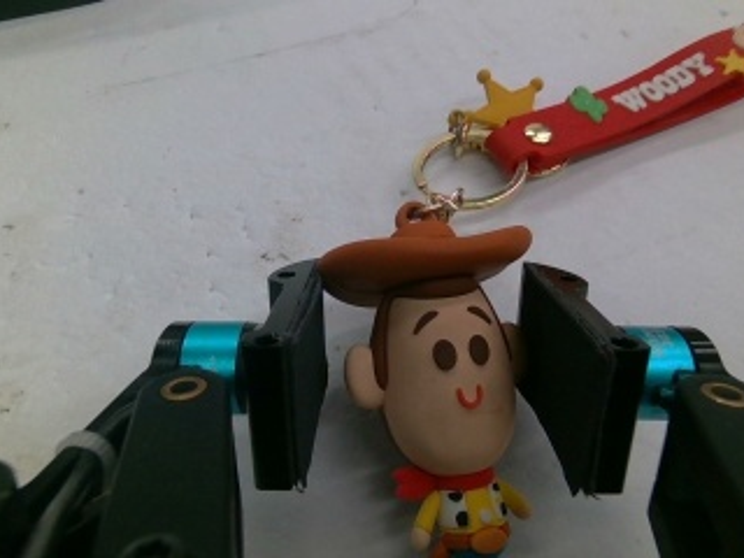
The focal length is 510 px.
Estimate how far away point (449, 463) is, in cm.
7.3
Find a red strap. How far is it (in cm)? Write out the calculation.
Location: (731, 63)
Opposite edges: (635, 76), (658, 132)
Size in the image = √((658 − 635)² + (132 − 76)²) = 61 px
Real size ≈ 1.8 cm
Distance from the camera = focal length × real size / size in the image = 510 × 1.8 / 61 = 15.0 cm
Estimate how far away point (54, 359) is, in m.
0.116
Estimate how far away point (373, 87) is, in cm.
16.9
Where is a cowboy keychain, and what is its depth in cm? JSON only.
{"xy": [438, 368], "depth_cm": 7.4}
